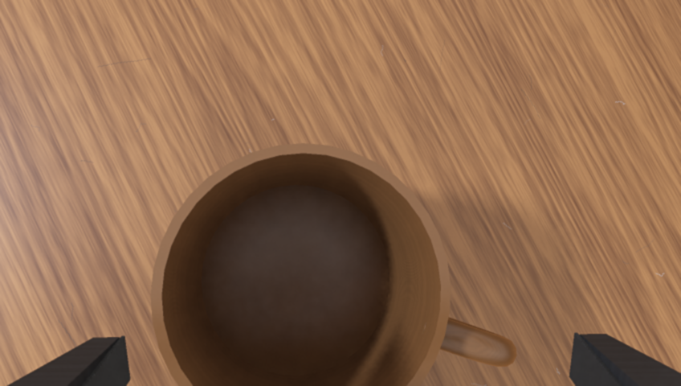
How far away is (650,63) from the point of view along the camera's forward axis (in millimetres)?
254

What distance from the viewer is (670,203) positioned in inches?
9.71

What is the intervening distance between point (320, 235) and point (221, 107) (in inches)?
2.83

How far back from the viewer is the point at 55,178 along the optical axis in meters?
0.215

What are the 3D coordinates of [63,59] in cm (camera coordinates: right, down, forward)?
(-12.0, -5.8, 22.1)

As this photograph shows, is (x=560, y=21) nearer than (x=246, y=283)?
No

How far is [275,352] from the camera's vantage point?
213 millimetres

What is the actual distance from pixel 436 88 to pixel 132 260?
155 millimetres

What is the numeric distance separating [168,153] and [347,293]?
9.9 centimetres

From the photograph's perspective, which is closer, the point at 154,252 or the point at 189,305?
the point at 189,305

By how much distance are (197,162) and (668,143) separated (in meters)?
0.226

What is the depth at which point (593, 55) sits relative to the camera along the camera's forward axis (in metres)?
0.251

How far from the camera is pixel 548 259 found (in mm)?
236

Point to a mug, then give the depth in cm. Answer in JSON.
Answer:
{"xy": [307, 278], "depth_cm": 21.8}

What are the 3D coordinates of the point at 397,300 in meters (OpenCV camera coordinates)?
(0.023, 0.043, 0.203)

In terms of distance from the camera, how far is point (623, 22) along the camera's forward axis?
0.837ft

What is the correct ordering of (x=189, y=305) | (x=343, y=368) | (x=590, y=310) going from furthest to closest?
(x=590, y=310) → (x=343, y=368) → (x=189, y=305)

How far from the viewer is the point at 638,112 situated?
0.250m
